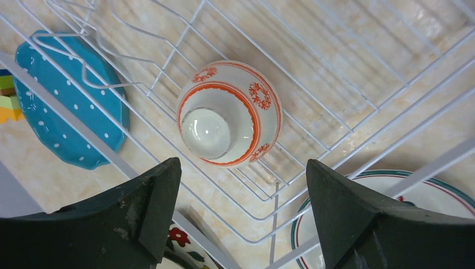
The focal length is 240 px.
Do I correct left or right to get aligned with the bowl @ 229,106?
Left.
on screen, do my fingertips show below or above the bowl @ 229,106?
Below.
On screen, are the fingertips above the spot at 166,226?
Yes.
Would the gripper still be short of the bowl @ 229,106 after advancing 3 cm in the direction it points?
Yes.
